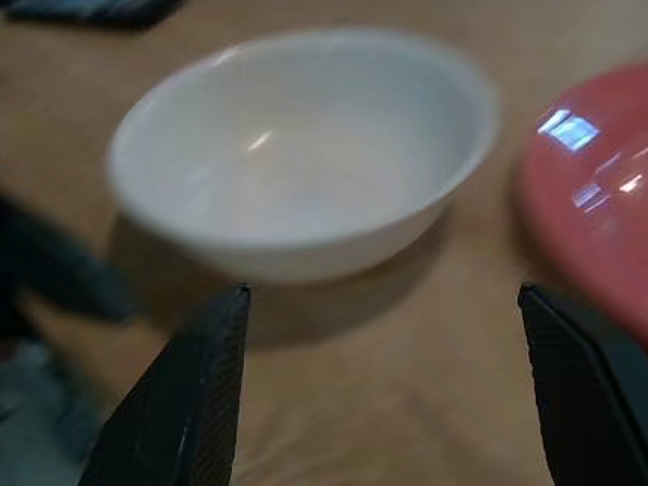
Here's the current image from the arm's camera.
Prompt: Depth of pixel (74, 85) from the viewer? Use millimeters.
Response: The estimated depth of pixel (74, 85) from the camera is 393 millimeters.

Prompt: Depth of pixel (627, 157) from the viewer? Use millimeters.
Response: The estimated depth of pixel (627, 157) from the camera is 245 millimeters.

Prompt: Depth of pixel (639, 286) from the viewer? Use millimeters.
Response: The estimated depth of pixel (639, 286) from the camera is 193 millimeters.

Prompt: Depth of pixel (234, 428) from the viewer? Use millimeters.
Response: The estimated depth of pixel (234, 428) from the camera is 92 millimeters.

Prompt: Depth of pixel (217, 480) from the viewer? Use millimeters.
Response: The estimated depth of pixel (217, 480) from the camera is 80 millimeters.

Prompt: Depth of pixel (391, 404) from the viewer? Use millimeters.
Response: The estimated depth of pixel (391, 404) from the camera is 186 millimeters.

